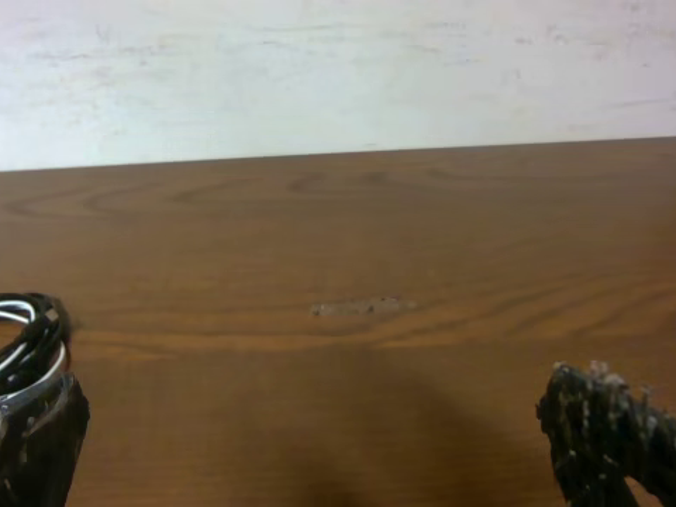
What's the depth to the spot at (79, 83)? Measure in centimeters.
The camera is 53.1 cm from the spot at (79, 83).

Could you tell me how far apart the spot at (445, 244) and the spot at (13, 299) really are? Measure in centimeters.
Looks like 37.4 cm.

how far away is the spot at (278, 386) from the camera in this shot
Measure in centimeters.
Somewhere near 30.1 cm.

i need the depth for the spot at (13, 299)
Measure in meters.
0.345 m.

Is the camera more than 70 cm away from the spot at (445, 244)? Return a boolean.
False

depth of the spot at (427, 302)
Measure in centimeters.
It's about 37.1 cm away.

